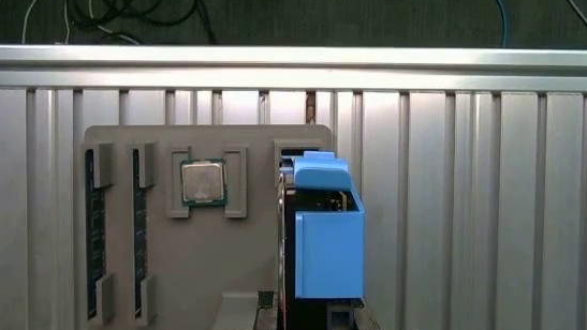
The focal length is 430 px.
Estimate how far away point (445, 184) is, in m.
0.365
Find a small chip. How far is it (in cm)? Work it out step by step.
Pixel: (203, 178)
Opposite edges: (203, 160), (203, 205)
Size in pixels = 205 − 160 = 45 px
Real size ≈ 3.6 cm
Depth = focal length × real size / size in pixels = 430 × 3.6 / 45 = 34.4 cm
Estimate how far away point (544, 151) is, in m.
0.364
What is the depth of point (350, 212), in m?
0.120
